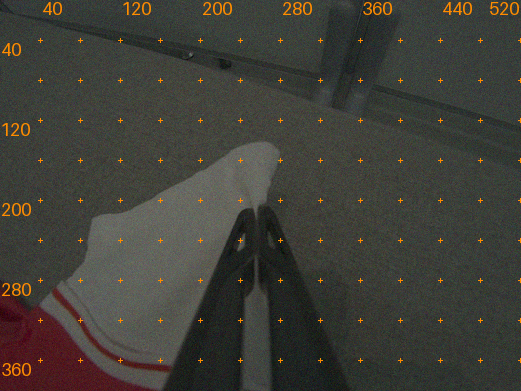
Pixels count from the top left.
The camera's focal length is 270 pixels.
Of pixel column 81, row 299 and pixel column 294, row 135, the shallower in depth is pixel column 81, row 299.
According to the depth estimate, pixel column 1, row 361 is 12.1 cm from the camera.
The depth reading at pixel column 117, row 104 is 20.5 cm.
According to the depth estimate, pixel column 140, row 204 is 16.5 cm from the camera.
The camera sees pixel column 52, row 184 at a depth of 17.7 cm.
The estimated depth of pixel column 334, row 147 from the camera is 19.1 cm.
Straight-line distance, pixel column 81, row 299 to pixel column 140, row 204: 6.3 cm.
